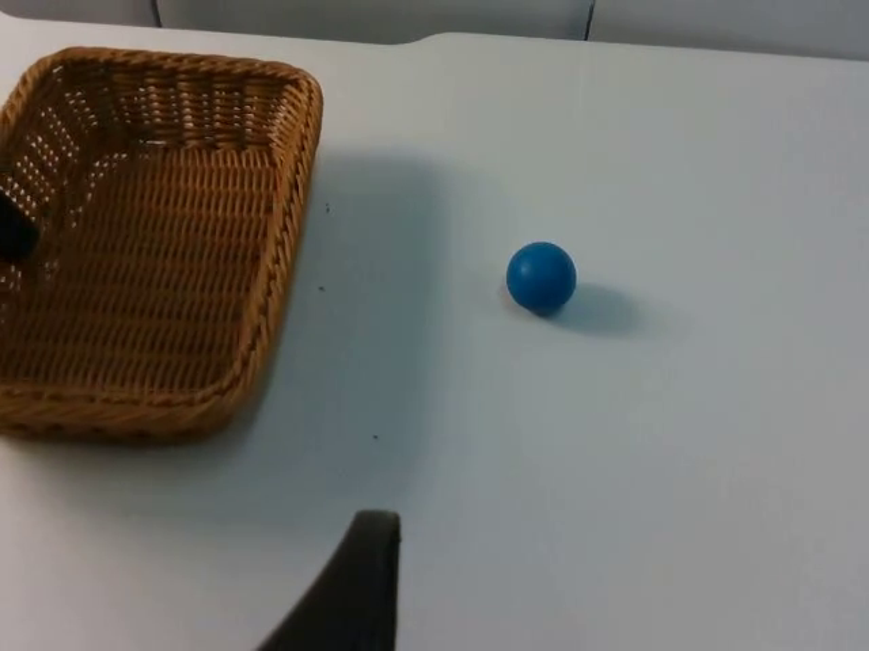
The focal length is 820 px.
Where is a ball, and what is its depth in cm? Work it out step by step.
Location: (542, 278)
Edges: (512, 258), (571, 297)
Size in the image = sqrt((571 - 512)^2 + (297 - 258)^2) = 71 px
Actual size ≈ 4.2 cm
Depth = focal length * actual size / size in the image = 820 * 4.2 / 71 = 48.5 cm
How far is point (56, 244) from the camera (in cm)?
51.3
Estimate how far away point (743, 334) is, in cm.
50.2
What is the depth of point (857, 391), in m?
0.480
